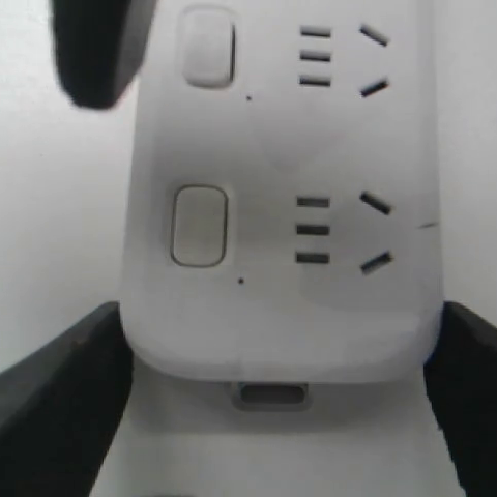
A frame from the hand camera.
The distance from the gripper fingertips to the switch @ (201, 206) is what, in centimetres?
4.2
